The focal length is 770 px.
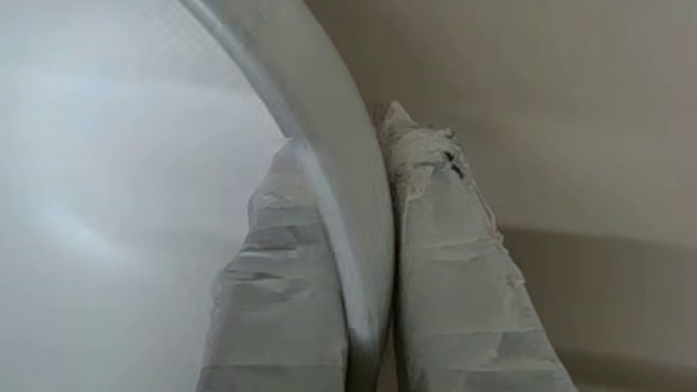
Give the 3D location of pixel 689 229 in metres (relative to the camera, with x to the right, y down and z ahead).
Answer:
(0.091, 0.009, 0.210)

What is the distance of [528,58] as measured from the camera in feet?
0.642

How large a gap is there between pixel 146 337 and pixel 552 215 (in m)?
0.113

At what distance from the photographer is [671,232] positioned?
211mm

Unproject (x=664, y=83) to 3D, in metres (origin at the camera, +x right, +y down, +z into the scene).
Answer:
(0.080, -0.029, 0.199)

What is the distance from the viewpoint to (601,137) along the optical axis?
204 millimetres

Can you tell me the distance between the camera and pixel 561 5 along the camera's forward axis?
18.8 centimetres

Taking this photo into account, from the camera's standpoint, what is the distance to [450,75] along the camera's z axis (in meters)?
0.201

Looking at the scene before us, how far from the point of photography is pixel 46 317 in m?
0.186

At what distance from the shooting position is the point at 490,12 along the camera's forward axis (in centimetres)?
19.0

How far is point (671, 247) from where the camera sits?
0.694 feet

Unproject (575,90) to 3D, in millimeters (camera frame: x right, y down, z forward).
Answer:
(58, -27, 199)

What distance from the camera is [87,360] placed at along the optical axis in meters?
0.187
